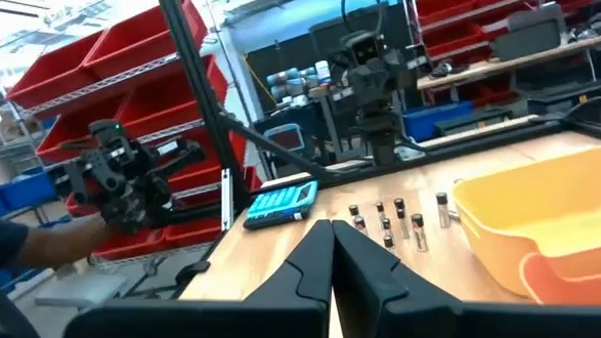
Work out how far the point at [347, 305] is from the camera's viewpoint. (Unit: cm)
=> Roughly 8.3 centimetres.
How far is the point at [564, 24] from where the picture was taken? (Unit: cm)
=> Estimated at 262.7 centimetres.
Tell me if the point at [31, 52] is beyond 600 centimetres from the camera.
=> no
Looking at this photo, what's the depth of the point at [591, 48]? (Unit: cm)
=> 253.4 centimetres or so.
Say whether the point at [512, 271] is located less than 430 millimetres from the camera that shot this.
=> yes
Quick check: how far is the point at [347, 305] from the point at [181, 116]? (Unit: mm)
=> 1637 millimetres
